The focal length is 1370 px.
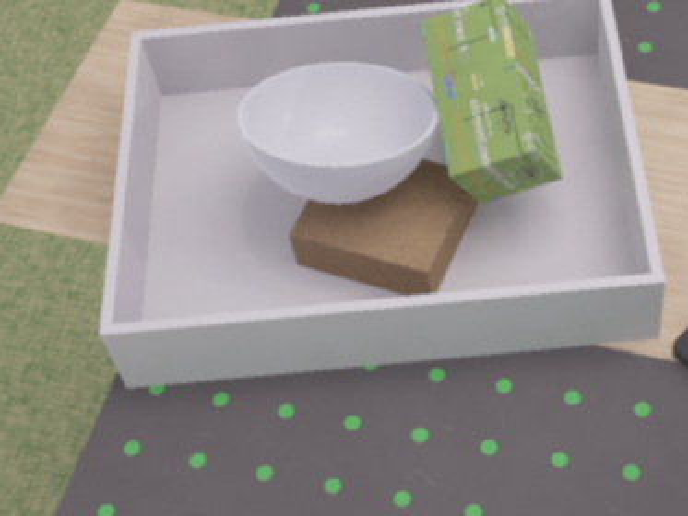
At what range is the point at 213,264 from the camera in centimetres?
110.2

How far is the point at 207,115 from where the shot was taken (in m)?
1.197

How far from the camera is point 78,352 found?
1.818 metres

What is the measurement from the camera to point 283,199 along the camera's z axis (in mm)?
1131

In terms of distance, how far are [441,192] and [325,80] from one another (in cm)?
13.3

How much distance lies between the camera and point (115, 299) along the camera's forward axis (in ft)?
3.308

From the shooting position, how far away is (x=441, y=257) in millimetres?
1042

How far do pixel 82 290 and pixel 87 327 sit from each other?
62mm

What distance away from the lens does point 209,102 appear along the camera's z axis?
3.955 ft

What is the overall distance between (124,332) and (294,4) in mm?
416

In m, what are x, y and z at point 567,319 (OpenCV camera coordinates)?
(0.161, 0.045, 0.987)

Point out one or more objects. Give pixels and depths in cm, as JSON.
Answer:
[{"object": "box", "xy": [491, 100], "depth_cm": 100.2}]

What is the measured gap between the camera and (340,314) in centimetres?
97.4

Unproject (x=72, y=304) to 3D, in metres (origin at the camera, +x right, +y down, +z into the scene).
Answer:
(-0.359, 0.062, 1.864)
